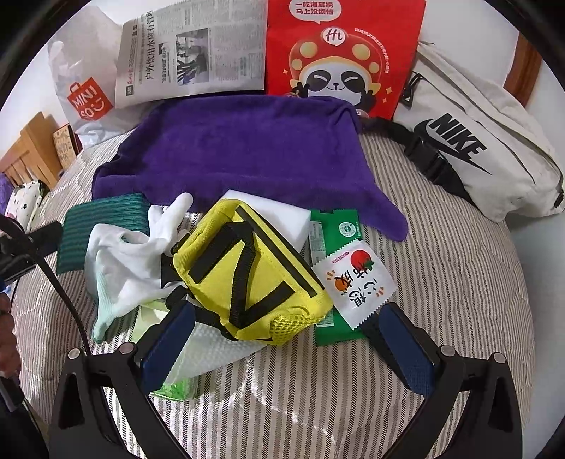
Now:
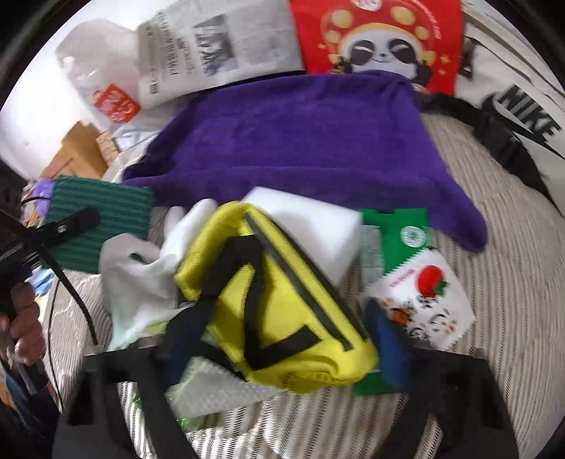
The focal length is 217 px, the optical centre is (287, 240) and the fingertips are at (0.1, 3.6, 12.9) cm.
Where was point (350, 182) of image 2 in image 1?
[300, 188]
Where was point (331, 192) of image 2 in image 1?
[286, 195]
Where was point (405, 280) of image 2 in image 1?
[343, 259]
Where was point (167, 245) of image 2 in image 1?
[155, 229]
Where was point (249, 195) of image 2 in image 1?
[226, 195]
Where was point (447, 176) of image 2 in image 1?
[375, 186]
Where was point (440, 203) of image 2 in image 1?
[367, 205]
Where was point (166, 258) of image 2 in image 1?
[156, 240]
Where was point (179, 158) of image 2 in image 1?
[150, 160]
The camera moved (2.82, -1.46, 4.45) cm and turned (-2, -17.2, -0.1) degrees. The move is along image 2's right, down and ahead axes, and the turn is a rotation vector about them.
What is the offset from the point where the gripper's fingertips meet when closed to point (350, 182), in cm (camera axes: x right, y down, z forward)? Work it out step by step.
In image 1: (300, 188)
Lens distortion: too large to triangulate
Estimated depth ≈ 13.5 cm
Right of the camera ≈ 4.1 cm
Down from the camera ≈ -3.8 cm
Offset = (right, down, depth) - fingertips = (4.1, -3.8, 13.5) - (0.1, 3.6, 12.9) = (4.0, -7.4, 0.6) cm
Between the fingers? no
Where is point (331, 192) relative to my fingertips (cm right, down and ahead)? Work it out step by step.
In image 1: (286, 195)
Lens distortion: small
Corrected for the turn = (286, 195) rotated by (2, 17.2, 0.1) degrees = (353, 185)
Disparity in x = 353 - 331 = 22 px
Pixels from centre = 353 - 287 = 66 px
Depth = (focal length × move right - pixels from centre × move ahead) / disparity = (217 × 2.82 - 66 × 4.45) / 22 = (611.94 - 293.7) / 22 = 318.24 / 22 = 14.5 cm
Right of the camera = (x - centre x) × depth / focal length = (331 - 287) × 14.5 / 217 = 2.9 cm
Down from the camera = (y - centre y) × depth / focal length = (192 - 240) × 14.5 / 217 = -3.2 cm
Offset = (right, down, depth) - fingertips = (2.9, -3.2, 14.5) - (0.1, 3.6, 12.9) = (2.8, -6.8, 1.6) cm
Between the fingers? no
